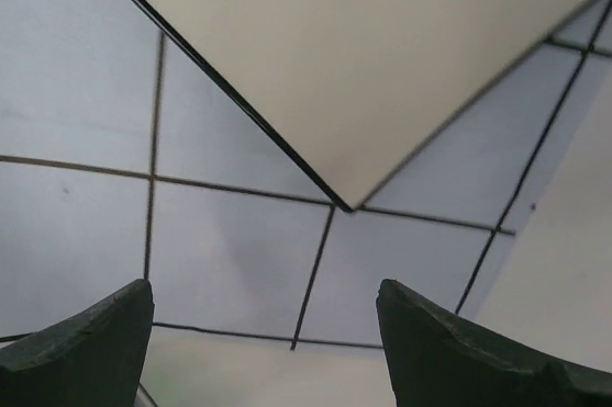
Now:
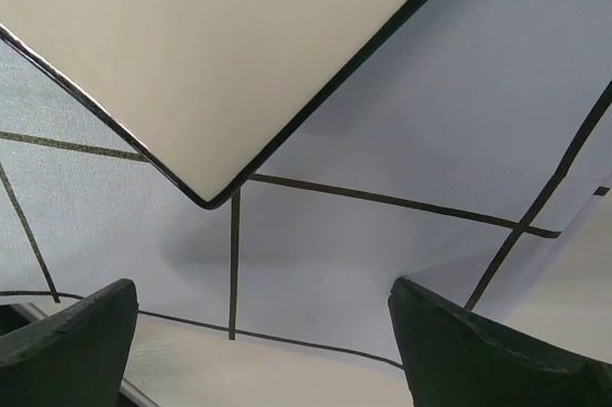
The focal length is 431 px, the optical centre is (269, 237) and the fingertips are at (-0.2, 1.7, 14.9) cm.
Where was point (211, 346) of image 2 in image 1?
[270, 362]
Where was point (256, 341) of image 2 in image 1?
[315, 349]
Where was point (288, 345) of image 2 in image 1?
[346, 348]
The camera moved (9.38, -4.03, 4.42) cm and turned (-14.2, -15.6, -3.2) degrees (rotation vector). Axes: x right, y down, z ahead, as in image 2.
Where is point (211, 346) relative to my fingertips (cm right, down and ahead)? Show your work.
Same point in image 1: (270, 362)
Lens distortion: small
With the camera's turn undone = (270, 362) rotated by (14.2, 15.6, 3.2) degrees = (384, 257)
Parallax in x = 384 - 211 = 173 px
Pixels from centre = 384 - 269 = 115 px
Depth = (focal length * move right - pixels from centre * move ahead) / parallax = (431 * 9.38 - 115 * 4.42) / 173 = (4042.78 - 508.3) / 173 = 3534.48 / 173 = 20.4 cm
Right of the camera = (x - centre x) * depth / focal length = (211 - 269) * 20.4 / 431 = -2.7 cm
Down from the camera = (y - centre y) * depth / focal length = (346 - 237) * 20.4 / 431 = 5.2 cm
Offset = (right, down, depth) - fingertips = (-2.7, 5.2, 20.4) - (-0.2, 1.7, 14.9) = (-2.5, 3.5, 5.5) cm
Between the fingers? no
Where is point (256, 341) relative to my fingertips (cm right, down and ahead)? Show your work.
Same point in image 1: (315, 349)
Lens distortion: small
With the camera's turn undone = (315, 349) rotated by (14.2, 15.6, 3.2) degrees = (433, 249)
Parallax in x = 433 - 256 = 177 px
Pixels from centre = 433 - 269 = 164 px
Depth = (focal length * move right - pixels from centre * move ahead) / parallax = (431 * 9.38 - 164 * 4.42) / 177 = (4042.78 - 724.88) / 177 = 3317.9 / 177 = 18.7 cm
Right of the camera = (x - centre x) * depth / focal length = (256 - 269) * 18.7 / 431 = -0.6 cm
Down from the camera = (y - centre y) * depth / focal length = (341 - 237) * 18.7 / 431 = 4.5 cm
Offset = (right, down, depth) - fingertips = (-0.6, 4.5, 18.7) - (-0.2, 1.7, 14.9) = (-0.4, 2.8, 3.8) cm
Between the fingers? no
